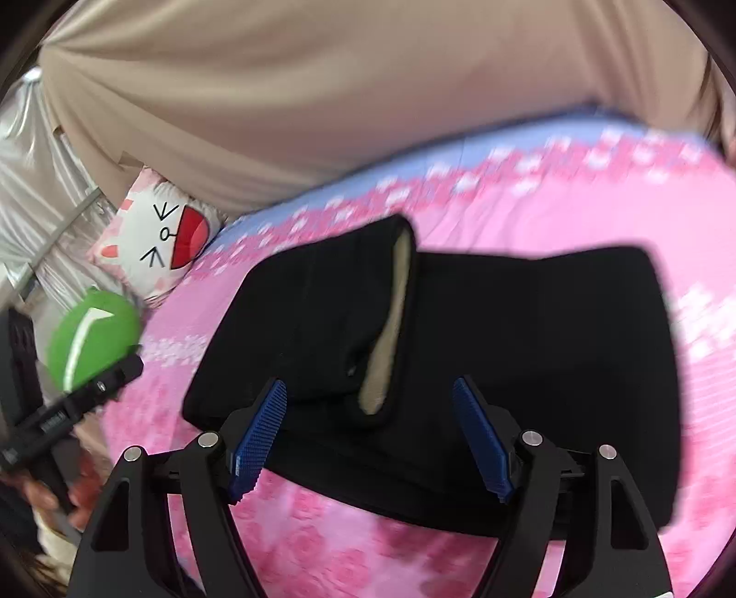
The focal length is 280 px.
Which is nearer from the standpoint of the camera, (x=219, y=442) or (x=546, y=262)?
(x=219, y=442)

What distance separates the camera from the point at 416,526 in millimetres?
114

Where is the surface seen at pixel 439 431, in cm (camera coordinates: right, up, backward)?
(4.0, -7.4, -14.4)

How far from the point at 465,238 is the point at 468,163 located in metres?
0.176

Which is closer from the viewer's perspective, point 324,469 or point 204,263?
point 324,469

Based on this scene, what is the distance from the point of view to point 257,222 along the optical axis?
61.6 cm

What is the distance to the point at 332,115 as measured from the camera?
373 millimetres

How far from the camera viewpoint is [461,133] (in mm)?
408

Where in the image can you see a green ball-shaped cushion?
(94, 338)

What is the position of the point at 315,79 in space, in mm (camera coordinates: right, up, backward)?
(-75, 313, -312)

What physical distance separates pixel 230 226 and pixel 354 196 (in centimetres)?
48.4

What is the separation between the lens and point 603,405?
4.18 inches

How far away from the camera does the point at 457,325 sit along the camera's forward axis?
18.8cm

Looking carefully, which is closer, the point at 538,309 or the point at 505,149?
the point at 538,309

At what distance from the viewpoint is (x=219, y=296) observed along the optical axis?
427 millimetres

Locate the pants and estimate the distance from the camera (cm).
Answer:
(529, 350), 15.2 cm

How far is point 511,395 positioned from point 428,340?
7.0cm

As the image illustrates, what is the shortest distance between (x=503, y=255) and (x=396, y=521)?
0.205m

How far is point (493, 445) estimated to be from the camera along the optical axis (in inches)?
2.68
